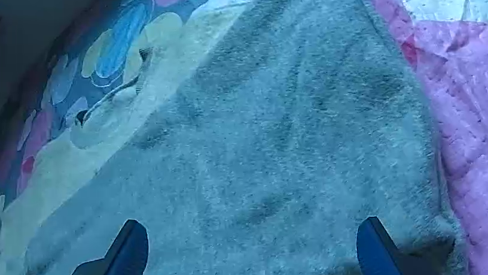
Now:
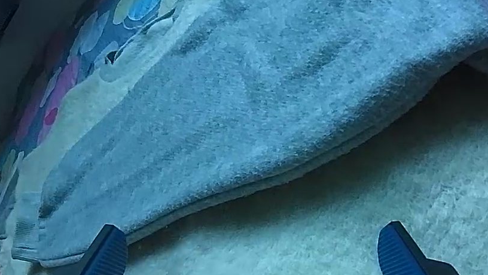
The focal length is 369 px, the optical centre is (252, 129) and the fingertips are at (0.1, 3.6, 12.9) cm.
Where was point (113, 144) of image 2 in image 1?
[85, 228]
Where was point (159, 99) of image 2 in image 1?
[124, 195]
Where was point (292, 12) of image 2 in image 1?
[240, 141]
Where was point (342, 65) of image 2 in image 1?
[283, 225]
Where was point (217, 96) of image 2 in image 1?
[174, 215]
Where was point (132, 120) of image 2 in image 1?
[101, 209]
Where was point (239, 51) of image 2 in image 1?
[192, 167]
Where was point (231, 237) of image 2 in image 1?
out of view
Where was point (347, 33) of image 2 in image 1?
[288, 188]
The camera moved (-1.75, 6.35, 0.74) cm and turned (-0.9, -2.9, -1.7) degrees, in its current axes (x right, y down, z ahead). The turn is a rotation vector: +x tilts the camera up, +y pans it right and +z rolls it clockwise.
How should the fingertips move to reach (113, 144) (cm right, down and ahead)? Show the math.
Same point in image 1: (85, 228)
Lens distortion: too large to triangulate
Estimated depth ~ 27.2 cm
Right of the camera ~ -10.7 cm
Down from the camera ~ 1.1 cm
From the fingertips = (right, down, depth) - fingertips = (-10.7, 1.1, 27.2) - (0.1, 3.6, 12.9) = (-10.8, -2.5, 14.3) cm
Between the fingers? no
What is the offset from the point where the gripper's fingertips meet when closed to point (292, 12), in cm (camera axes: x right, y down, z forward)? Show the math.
Same point in image 1: (240, 141)
Lens distortion: small
With the camera's turn undone = (240, 141) rotated by (0.9, 2.9, 1.7) degrees = (258, 135)
Shift in y = 135 - 12 = 123 px
Pixels from centre = 135 - 129 = 6 px
Depth = (focal length * move down - pixels from centre * move ahead) / shift = (369 * 6.35 - 6 * 0.74) / 123 = (2343.15 - 4.44) / 123 = 2338.71 / 123 = 19.0 cm
Right of the camera ~ 2.2 cm
Down from the camera ~ -6.3 cm
From the fingertips = (right, down, depth) - fingertips = (2.2, -6.3, 19.0) - (0.1, 3.6, 12.9) = (2.1, -9.9, 6.1) cm
Between the fingers? no
